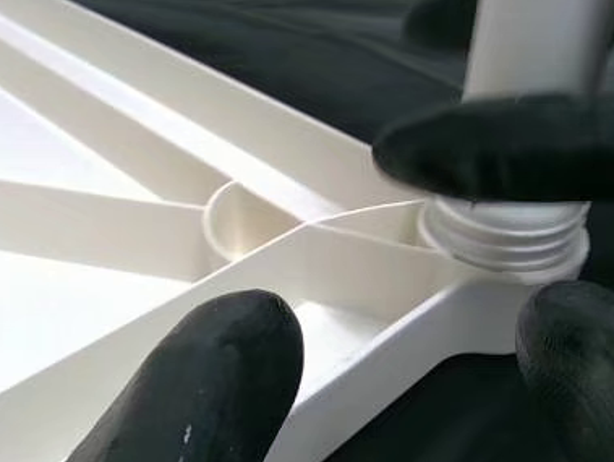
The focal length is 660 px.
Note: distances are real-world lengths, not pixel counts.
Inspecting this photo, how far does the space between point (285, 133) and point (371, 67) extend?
0.136 m

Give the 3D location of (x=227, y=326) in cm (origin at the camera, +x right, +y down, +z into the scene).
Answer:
(-1.0, 1.2, 8.5)

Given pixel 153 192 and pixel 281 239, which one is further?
pixel 153 192

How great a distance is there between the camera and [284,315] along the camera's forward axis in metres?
0.098

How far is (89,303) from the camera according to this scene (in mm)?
227

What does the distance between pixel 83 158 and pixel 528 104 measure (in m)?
0.198

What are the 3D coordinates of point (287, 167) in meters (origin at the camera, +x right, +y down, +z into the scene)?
(-0.008, -0.026, 0.273)

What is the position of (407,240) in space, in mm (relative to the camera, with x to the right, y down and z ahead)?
(33, 3, 213)

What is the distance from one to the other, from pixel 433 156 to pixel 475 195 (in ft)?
0.050

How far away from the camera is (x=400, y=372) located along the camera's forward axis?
18.9cm

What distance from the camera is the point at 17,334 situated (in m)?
0.217

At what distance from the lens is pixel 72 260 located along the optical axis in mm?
244

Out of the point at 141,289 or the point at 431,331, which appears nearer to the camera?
the point at 431,331

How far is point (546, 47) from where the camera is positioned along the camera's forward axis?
0.162 metres

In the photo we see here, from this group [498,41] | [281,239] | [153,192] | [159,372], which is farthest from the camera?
[153,192]

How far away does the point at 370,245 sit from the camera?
0.207 meters

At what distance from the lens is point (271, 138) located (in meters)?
0.276

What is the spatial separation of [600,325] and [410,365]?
11.9 cm

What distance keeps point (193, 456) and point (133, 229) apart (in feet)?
0.596

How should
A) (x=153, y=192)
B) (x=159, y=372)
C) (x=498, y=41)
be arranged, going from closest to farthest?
(x=159, y=372) < (x=498, y=41) < (x=153, y=192)

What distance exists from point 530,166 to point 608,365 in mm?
93

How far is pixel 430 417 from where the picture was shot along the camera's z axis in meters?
0.190

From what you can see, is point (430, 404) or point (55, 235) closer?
point (430, 404)
